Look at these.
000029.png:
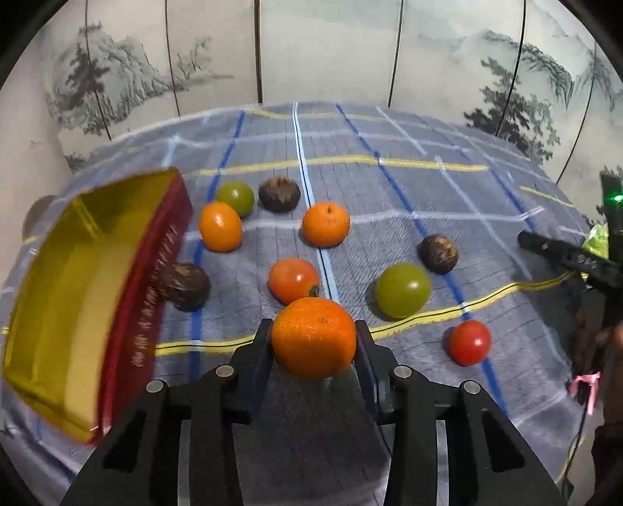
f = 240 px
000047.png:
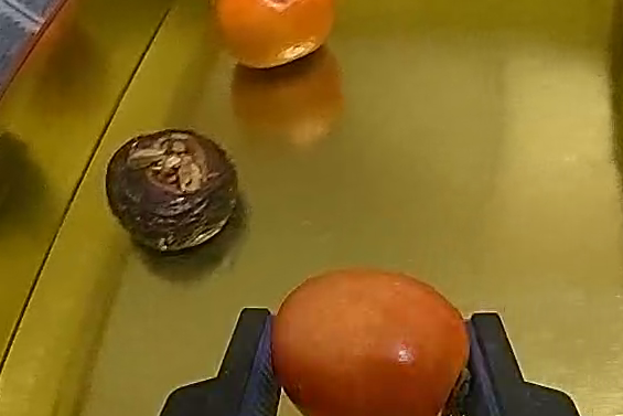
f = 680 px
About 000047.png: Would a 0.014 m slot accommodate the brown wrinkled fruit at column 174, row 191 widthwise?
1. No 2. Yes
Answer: 1. No
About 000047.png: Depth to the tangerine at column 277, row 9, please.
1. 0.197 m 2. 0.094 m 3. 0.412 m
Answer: 1. 0.197 m
